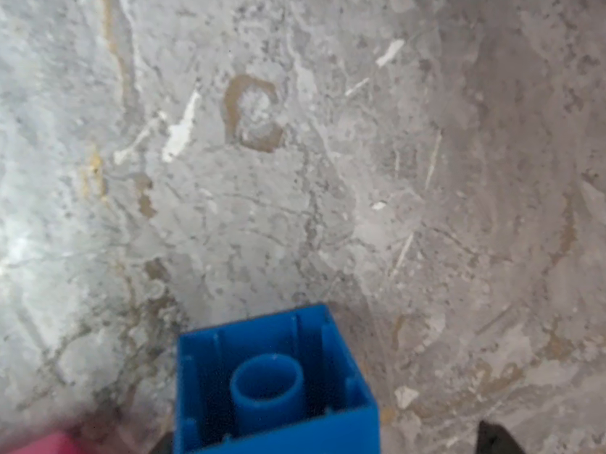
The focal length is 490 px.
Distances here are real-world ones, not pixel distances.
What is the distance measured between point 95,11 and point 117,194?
0.097 feet

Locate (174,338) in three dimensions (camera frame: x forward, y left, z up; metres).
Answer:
(0.102, 0.026, -0.021)

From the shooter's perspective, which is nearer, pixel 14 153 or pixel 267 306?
pixel 14 153

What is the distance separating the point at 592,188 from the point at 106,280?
11.0 cm

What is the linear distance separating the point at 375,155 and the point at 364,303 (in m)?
0.03

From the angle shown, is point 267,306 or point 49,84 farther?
point 267,306

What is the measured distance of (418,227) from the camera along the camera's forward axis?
10.6 cm

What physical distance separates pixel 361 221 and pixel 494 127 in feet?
0.11

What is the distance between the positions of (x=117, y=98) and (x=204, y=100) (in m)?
0.01

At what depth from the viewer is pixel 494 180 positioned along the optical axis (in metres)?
0.11

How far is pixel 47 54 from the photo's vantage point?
8.0cm

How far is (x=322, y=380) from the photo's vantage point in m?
0.10

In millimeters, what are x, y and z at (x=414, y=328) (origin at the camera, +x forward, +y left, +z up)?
(115, -26, -22)

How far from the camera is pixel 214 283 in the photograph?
100 millimetres

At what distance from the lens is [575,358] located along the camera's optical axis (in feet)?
0.43

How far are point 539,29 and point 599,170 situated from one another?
37mm

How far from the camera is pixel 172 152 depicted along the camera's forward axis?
8.9cm

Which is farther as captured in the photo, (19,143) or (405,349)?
(405,349)

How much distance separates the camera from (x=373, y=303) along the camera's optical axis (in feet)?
0.36

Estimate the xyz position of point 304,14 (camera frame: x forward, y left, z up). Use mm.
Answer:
(86, 0, 37)

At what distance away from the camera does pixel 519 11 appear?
0.310ft
